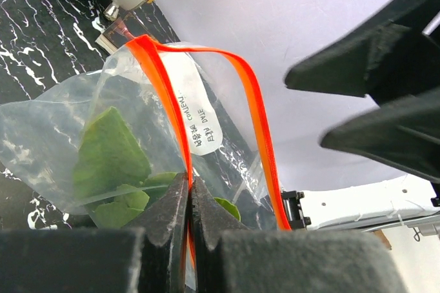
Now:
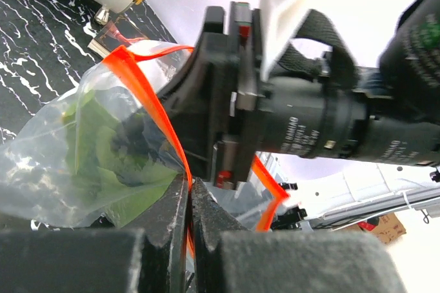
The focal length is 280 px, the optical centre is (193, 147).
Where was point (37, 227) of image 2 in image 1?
[33, 222]
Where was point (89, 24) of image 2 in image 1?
[98, 19]
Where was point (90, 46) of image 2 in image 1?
[97, 41]
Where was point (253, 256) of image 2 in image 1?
on the gripper
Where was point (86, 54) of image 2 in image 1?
[93, 49]
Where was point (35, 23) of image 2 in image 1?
[44, 13]
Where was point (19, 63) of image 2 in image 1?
[26, 52]
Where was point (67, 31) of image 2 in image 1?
[75, 24]
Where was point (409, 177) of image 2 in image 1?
[408, 194]
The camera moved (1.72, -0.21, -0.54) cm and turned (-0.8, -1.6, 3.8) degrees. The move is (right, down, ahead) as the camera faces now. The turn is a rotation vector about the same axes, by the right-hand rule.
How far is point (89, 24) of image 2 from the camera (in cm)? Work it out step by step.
Match in image 1: (98, 19)
Lens distortion: small
With the camera's turn undone = (98, 19) rotated by (0.8, 1.6, -3.8) degrees = (98, 22)
Disparity in x = 98 - 89 = 9 px, too small to triangulate
Depth by eye ≈ 51.4 cm
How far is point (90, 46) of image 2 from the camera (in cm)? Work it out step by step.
Match in image 1: (97, 41)
Lens distortion: small
With the camera's turn undone = (97, 41) rotated by (0.8, 1.6, -3.8) degrees = (98, 44)
Disparity in x = 98 - 90 = 8 px, too small to triangulate
Depth by eye ≈ 48.5 cm
